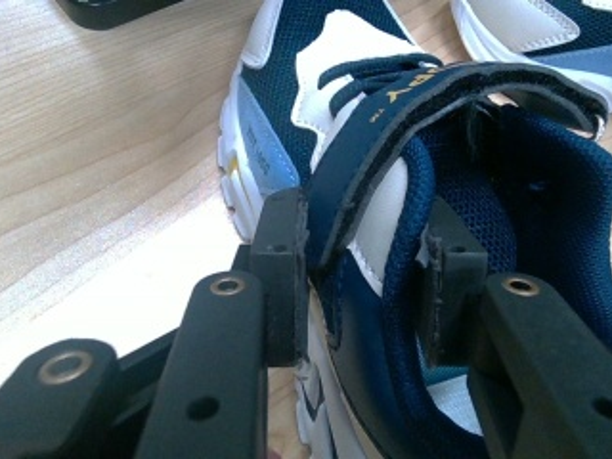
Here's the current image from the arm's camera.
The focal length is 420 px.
<question>How far back from the lens is pixel 595,119, in mm?</question>
<answer>91 millimeters</answer>
<question>Who's farther from the camera here, pixel 595,289 or pixel 293,88?</question>
<answer>pixel 293,88</answer>
<question>Compute the depth difference, pixel 157,255 minus pixel 333,196. Measure in mm.</question>
<answer>79 millimeters</answer>
<question>How far back from the lens is pixel 115,23, in mm?</question>
<answer>191 millimeters</answer>
